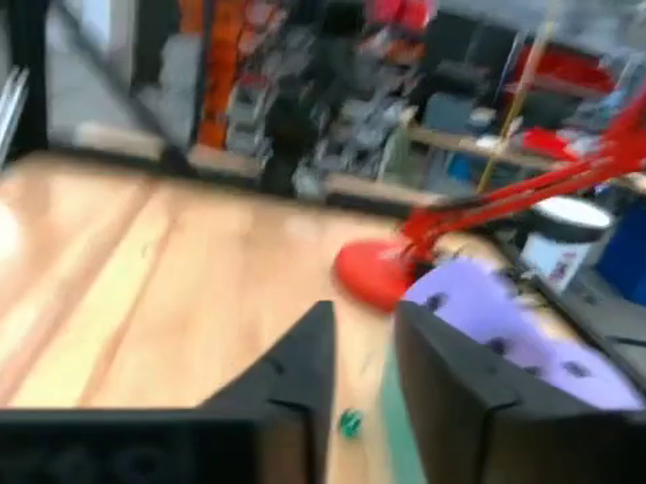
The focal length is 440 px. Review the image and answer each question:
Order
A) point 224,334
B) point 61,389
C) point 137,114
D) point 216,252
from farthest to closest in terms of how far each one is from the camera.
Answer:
1. point 137,114
2. point 216,252
3. point 224,334
4. point 61,389

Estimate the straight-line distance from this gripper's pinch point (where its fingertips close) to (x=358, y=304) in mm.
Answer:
361

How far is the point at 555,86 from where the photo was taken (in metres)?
3.654

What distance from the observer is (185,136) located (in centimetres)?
245.8

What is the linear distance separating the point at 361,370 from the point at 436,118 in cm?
191.3

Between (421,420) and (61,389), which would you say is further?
(61,389)

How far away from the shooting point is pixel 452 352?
0.246 feet

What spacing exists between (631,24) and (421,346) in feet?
18.565

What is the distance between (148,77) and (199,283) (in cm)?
341.6

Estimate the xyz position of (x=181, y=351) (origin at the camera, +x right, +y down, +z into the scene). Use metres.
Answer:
(-0.113, 0.087, 0.344)

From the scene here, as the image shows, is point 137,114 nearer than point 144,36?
Yes

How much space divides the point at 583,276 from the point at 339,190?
2.694 m

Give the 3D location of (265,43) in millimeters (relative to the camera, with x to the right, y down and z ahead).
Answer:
(-60, -209, 457)

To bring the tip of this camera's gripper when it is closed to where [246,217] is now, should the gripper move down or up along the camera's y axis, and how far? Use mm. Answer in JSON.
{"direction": "up", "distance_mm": 53}

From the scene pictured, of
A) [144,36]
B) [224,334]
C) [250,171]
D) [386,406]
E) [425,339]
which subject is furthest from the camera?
[144,36]

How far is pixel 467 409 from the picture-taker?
0.063m

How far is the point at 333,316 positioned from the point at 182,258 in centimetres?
40.1

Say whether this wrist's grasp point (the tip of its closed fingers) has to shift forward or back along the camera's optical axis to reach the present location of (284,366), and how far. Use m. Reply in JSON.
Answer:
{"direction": "back", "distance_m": 0.039}

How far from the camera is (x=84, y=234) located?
46.4 centimetres

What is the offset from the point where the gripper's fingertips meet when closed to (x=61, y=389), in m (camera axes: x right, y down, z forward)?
(-0.185, 0.079, 0.178)

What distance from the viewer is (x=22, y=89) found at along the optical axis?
1.851 ft

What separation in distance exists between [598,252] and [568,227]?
1.281m

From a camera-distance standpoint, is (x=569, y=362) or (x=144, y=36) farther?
(x=144, y=36)

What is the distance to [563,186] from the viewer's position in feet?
1.386

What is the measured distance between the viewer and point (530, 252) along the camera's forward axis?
2.058 meters

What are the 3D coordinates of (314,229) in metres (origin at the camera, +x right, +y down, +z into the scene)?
(-0.013, -0.018, 0.618)

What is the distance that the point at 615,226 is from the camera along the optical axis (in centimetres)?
286.6
